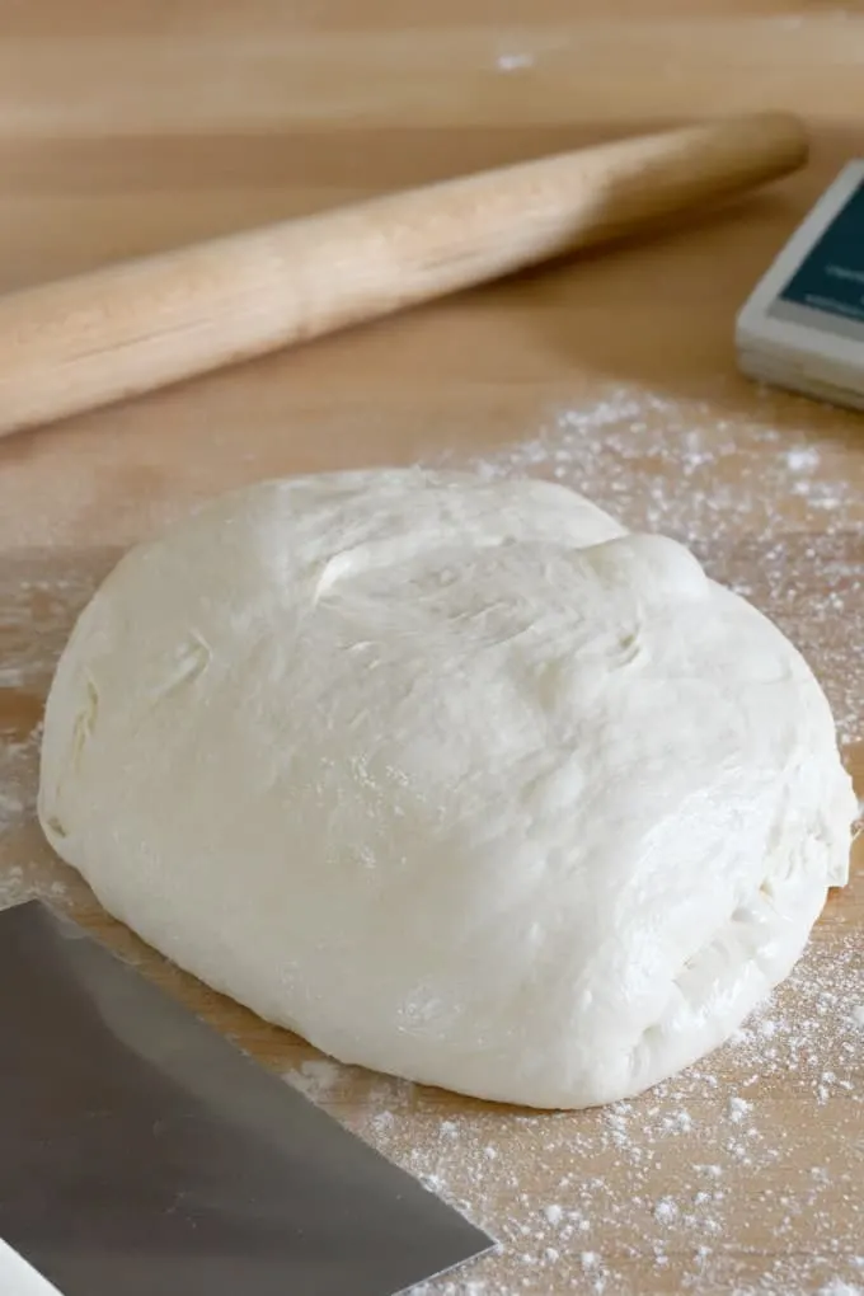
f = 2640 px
depth reading for the ball of dough @ (447, 780) (cm) ... 70.0
measured depth of the point at (323, 508) (cm) ... 78.3
the point at (371, 1033) distance from viewpoint (cm) ... 69.1
the point at (761, 696) depth value (cm) ... 74.5
Euclidean distance the ball of dough @ (447, 780) to the point at (323, 508) (cm) ... 11.9
depth of the point at (134, 1013) (cm) ... 70.8
